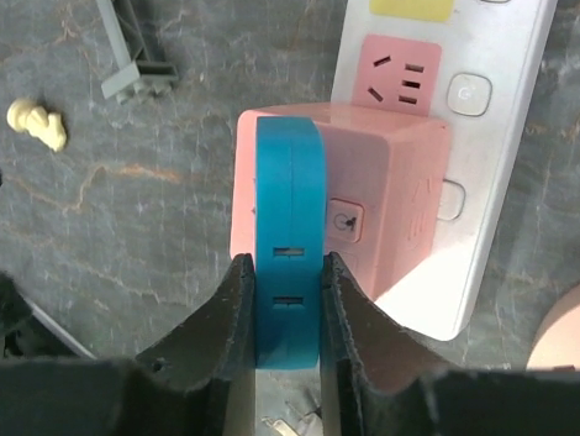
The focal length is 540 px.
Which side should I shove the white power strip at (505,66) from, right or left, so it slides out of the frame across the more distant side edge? right
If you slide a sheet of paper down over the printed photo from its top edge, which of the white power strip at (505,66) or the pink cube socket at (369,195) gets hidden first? the white power strip
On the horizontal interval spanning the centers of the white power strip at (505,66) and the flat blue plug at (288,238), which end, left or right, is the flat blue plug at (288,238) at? left
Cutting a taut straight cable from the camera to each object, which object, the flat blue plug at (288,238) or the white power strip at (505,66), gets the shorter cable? the flat blue plug
